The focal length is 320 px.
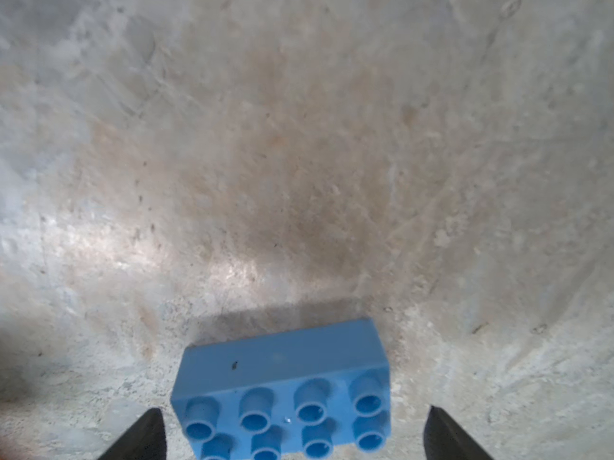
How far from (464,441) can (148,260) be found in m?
0.095

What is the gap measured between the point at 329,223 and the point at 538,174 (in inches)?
2.37

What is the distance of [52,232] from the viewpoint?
0.085 m

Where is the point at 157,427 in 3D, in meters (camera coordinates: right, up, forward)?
(-0.041, -0.051, 0.084)

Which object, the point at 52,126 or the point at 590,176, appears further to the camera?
the point at 590,176

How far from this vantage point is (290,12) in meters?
0.072

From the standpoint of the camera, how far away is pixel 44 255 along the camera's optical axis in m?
0.088

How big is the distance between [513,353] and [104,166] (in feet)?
0.484

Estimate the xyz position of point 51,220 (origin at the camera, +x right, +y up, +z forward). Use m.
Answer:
(-0.071, 0.003, 0.084)

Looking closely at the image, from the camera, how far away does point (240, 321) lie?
10.4cm

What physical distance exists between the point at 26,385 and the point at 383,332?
0.416ft

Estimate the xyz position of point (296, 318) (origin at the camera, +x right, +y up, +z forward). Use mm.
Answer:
(-4, -28, 106)

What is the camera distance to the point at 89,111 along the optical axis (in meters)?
0.075

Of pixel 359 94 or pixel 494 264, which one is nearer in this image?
pixel 359 94

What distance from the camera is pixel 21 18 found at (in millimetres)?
67

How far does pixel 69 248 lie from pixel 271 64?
0.074 metres

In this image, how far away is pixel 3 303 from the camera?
0.093m

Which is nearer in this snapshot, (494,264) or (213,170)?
(213,170)

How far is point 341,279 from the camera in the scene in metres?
0.101

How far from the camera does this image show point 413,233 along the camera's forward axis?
0.097 meters
